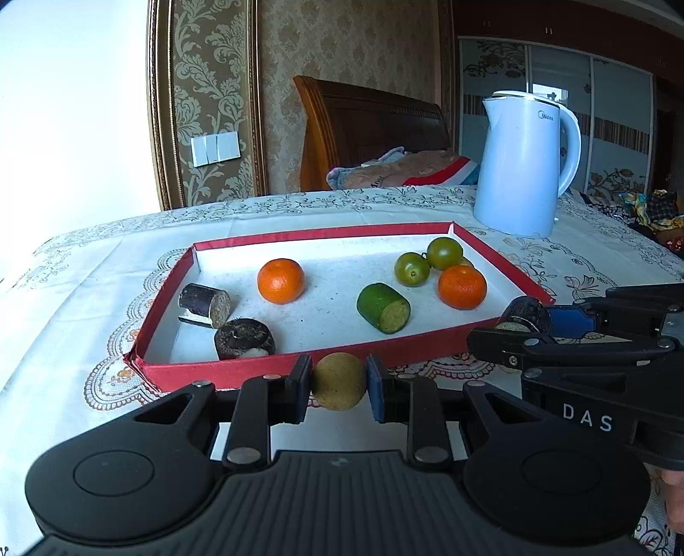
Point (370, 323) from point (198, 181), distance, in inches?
33 in
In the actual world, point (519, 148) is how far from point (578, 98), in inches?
134 in
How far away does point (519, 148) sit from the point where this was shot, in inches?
16 in
